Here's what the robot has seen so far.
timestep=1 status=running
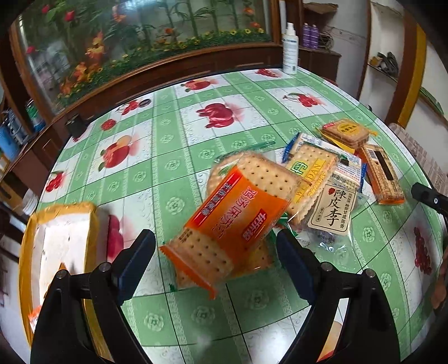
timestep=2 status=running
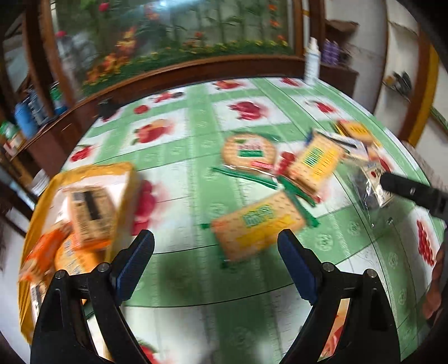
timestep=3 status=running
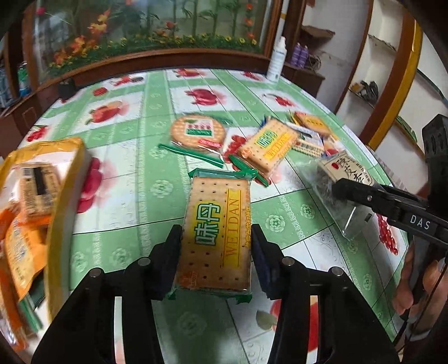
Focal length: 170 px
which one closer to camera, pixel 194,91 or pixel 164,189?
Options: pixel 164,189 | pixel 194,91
pixel 164,189

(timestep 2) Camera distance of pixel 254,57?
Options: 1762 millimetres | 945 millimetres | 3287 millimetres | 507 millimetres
945 millimetres

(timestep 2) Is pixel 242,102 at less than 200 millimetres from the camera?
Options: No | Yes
No

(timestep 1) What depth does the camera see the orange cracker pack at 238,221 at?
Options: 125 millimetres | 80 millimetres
125 millimetres

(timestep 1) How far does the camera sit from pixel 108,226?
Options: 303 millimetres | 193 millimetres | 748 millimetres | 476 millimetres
193 millimetres

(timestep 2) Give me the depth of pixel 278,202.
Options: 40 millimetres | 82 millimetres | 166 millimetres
166 millimetres

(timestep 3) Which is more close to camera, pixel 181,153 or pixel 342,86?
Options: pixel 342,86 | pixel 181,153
pixel 181,153

